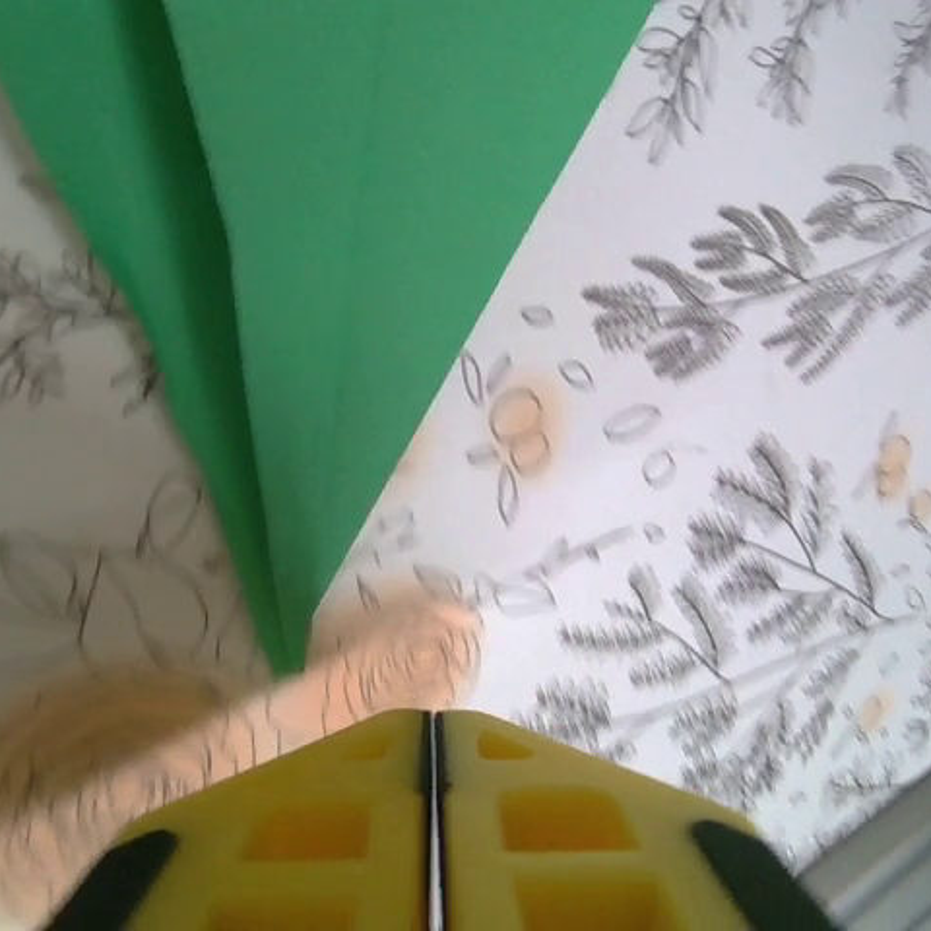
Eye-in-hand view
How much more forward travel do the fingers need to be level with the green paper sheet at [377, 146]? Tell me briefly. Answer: That'd be 1.8cm.
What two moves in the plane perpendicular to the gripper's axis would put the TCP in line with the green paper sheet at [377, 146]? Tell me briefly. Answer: Move 0.6cm left and 6.7cm up.
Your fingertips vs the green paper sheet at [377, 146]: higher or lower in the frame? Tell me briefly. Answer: In the frame, the fingertips appear lower than the green paper sheet at [377, 146].
